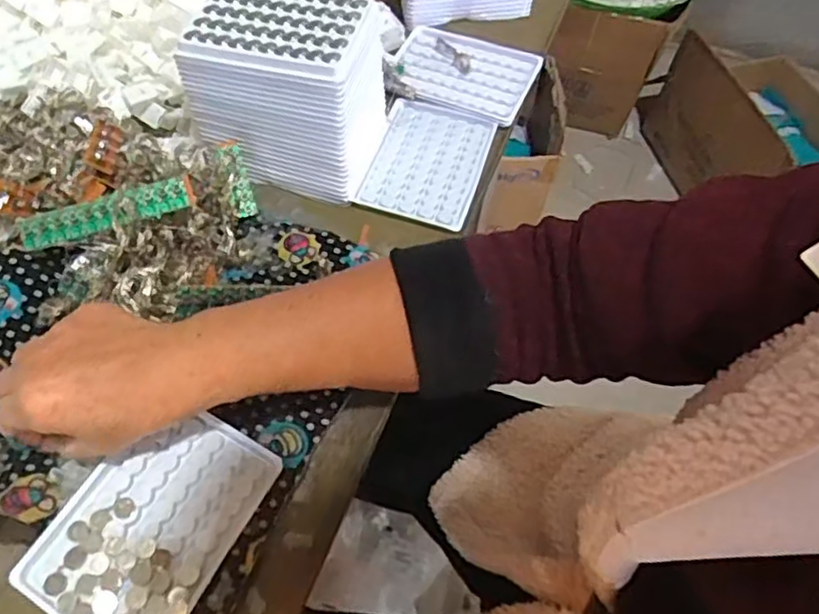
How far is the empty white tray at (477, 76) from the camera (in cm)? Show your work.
Opposite edges: (397, 51), (528, 93)
True size ≈ 12.9 cm
Size in the image = sqrt((528 - 397)^2 + (93 - 51)^2) = 138 px
Focal length ≈ 640 px
Distance = focal length * true size / size in the image = 640 * 12.9 / 138 = 59.8 cm
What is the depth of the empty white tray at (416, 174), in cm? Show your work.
Opposite edges: (440, 106), (403, 218)
True size ≈ 10.0 cm
Size in the image = sqrt((440 - 403)^2 + (218 - 106)^2) = 118 px
Distance = focal length * true size / size in the image = 640 * 10.0 / 118 = 54.2 cm
